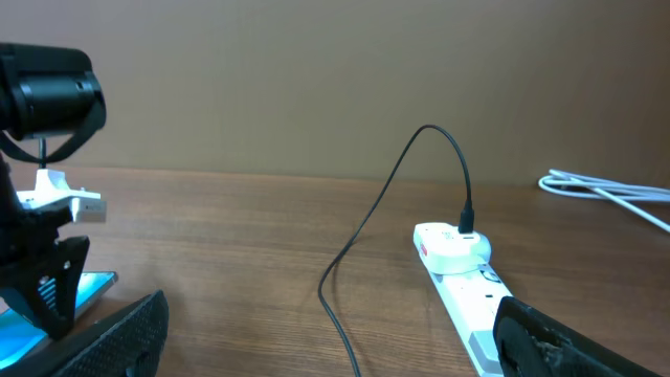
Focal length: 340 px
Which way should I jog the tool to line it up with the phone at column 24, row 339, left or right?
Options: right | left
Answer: left
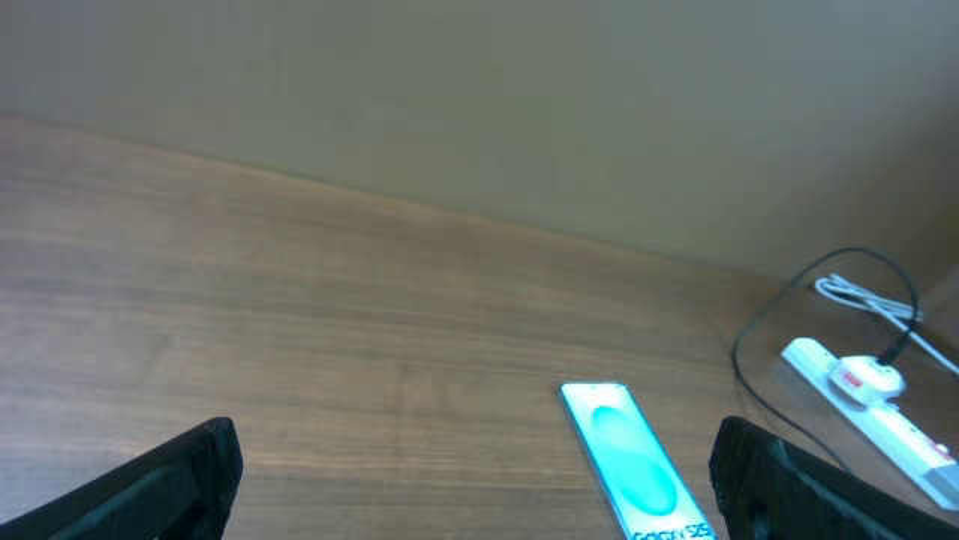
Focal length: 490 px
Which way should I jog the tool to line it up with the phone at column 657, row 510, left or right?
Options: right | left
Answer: right
